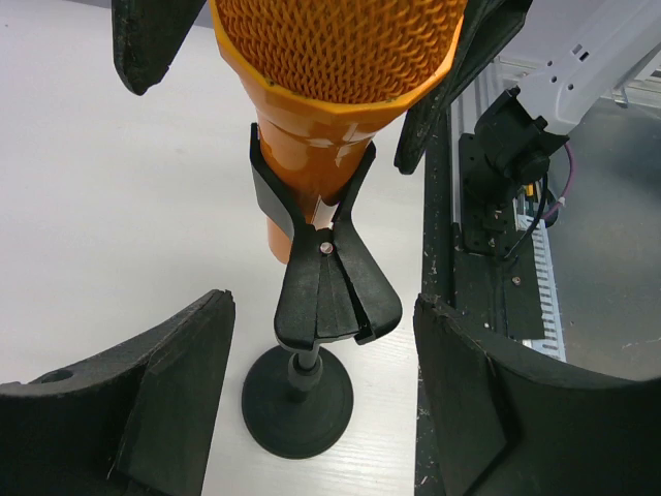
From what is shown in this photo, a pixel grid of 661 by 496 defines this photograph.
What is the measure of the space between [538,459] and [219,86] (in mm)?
627

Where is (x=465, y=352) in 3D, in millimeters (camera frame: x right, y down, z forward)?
(31, 24, 94)

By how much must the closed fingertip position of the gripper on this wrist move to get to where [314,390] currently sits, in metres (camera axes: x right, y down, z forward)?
(-0.013, 0.118, 0.245)

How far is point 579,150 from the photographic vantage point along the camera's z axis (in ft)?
2.026

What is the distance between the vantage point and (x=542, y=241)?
0.526 meters

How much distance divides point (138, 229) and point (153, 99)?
213 mm

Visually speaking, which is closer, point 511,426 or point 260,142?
point 511,426

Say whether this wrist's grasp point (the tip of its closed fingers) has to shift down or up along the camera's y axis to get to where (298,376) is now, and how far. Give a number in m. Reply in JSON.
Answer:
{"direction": "down", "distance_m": 0.069}

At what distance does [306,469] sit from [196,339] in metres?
0.322

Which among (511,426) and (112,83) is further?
(112,83)

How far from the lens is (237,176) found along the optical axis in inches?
20.48

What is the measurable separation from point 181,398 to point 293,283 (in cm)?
4.7

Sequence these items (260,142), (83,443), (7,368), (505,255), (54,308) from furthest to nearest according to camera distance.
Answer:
(505,255)
(54,308)
(7,368)
(260,142)
(83,443)

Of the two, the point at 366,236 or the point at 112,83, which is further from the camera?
the point at 112,83

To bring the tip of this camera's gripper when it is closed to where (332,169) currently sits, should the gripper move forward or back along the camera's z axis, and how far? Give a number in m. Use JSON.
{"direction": "back", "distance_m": 0.031}

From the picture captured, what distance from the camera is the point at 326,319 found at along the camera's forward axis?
0.124 metres

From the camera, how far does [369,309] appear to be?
124mm

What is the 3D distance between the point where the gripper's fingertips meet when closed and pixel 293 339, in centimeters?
3.1

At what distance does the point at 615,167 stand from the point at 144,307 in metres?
0.679

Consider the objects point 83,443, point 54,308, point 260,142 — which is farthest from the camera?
point 54,308

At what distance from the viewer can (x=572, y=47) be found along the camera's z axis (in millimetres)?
375

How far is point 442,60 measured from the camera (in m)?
0.079

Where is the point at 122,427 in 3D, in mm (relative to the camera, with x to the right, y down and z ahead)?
(-36, 30, 68)

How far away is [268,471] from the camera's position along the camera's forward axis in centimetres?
36.9

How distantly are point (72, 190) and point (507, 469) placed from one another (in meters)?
0.545

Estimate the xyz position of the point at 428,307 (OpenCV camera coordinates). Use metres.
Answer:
(0.031, 0.018, 0.128)

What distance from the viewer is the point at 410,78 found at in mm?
75
